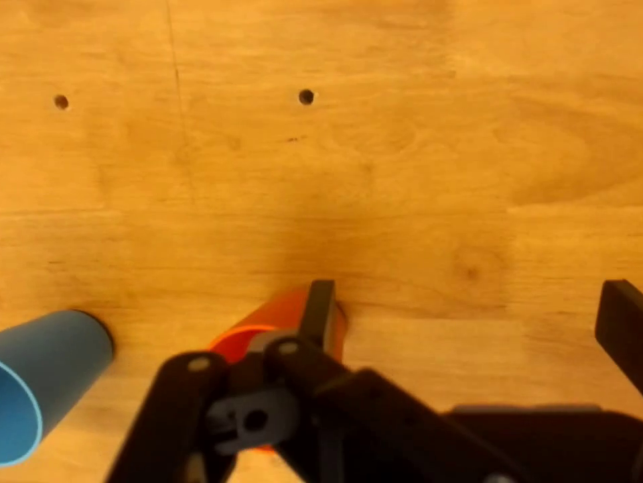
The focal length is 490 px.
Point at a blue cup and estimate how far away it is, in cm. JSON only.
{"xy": [25, 371], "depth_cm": 27.8}
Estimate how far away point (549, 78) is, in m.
0.28
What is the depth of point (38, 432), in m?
0.28
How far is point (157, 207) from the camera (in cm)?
32.5
